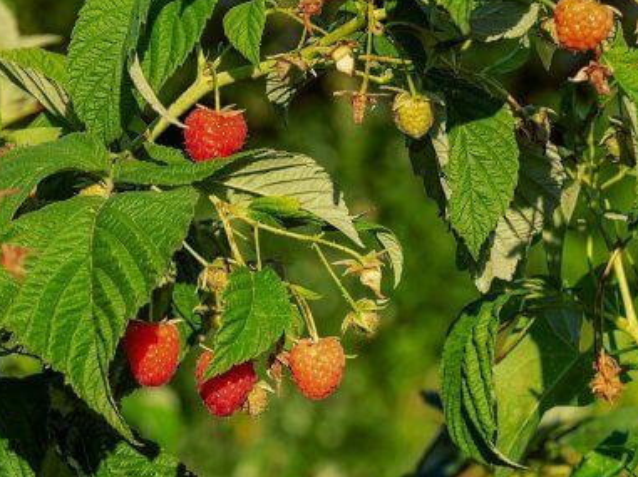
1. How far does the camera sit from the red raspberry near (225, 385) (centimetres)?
Roughly 78.3 centimetres.
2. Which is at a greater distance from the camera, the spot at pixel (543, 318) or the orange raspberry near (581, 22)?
The spot at pixel (543, 318).
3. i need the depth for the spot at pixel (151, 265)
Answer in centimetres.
Roughly 71.0 centimetres.
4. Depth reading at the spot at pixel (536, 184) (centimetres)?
Roughly 84.9 centimetres.
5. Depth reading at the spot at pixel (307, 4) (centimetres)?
Roughly 78.6 centimetres.
